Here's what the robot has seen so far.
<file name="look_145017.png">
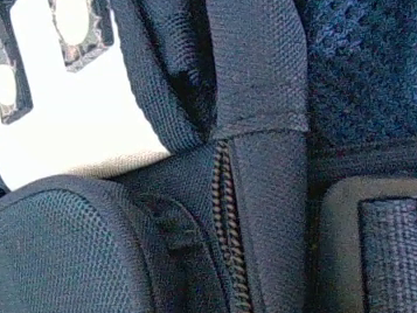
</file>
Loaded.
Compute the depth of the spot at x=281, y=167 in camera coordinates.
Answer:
8.7 centimeters
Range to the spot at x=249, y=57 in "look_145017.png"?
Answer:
9.1 centimeters
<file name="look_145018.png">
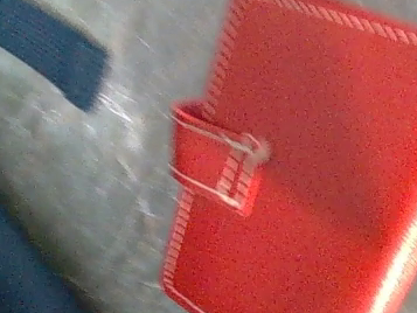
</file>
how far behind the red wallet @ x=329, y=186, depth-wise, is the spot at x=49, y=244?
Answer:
9.7 centimeters
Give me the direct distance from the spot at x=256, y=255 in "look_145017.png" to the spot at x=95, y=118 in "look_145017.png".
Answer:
7.4 centimeters
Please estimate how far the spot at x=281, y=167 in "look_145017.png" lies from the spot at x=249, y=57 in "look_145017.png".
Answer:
2.2 centimeters
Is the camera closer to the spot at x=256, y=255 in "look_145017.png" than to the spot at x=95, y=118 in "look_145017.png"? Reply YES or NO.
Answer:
YES
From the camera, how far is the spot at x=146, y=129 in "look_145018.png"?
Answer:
17.6 centimeters
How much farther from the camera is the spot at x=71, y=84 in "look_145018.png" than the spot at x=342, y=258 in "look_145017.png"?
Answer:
11.4 centimeters
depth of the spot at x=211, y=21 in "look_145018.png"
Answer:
15.7 centimeters
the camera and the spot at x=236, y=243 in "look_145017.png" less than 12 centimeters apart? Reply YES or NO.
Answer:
YES
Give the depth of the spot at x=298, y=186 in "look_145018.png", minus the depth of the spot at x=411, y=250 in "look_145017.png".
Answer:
4.1 centimeters
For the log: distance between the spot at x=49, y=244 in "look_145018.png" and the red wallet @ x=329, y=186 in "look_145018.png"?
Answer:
14.4 centimeters
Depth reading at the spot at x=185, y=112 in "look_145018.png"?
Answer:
14.4 centimeters
